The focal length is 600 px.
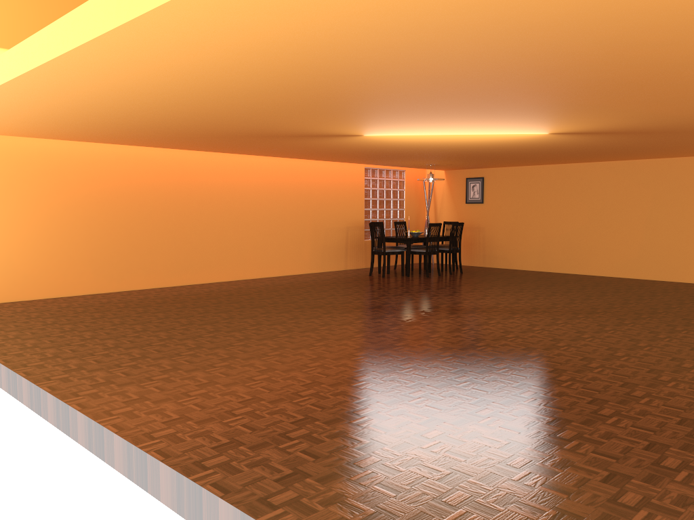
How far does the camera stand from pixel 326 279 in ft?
28.2

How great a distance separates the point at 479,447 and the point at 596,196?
7.52 metres

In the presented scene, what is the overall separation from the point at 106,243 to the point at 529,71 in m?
5.55

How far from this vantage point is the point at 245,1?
211 centimetres

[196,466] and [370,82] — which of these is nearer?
[196,466]

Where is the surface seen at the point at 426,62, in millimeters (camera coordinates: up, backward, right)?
(980, -2980, 395)

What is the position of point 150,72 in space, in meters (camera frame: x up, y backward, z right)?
(1.00, -3.21, -1.05)

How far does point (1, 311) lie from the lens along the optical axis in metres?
5.82

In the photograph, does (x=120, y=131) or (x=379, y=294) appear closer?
(x=120, y=131)

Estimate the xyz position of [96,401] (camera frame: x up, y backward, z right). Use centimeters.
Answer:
(-73, -309, -129)

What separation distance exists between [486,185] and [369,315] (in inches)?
218

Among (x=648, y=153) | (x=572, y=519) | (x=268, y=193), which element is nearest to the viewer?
(x=572, y=519)

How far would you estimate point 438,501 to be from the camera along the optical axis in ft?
6.67

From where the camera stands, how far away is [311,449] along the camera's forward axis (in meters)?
2.47

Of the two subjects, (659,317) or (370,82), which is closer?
(370,82)

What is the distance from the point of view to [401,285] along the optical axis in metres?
7.91

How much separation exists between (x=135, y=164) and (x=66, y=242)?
1240 millimetres

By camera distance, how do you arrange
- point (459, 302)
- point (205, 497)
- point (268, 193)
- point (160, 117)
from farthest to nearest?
point (268, 193) > point (459, 302) > point (160, 117) > point (205, 497)

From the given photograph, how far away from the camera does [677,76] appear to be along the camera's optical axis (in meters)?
3.27

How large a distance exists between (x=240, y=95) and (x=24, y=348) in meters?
2.37

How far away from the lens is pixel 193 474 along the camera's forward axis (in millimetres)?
2234

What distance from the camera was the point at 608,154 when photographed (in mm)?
7845

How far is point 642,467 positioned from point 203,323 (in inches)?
148
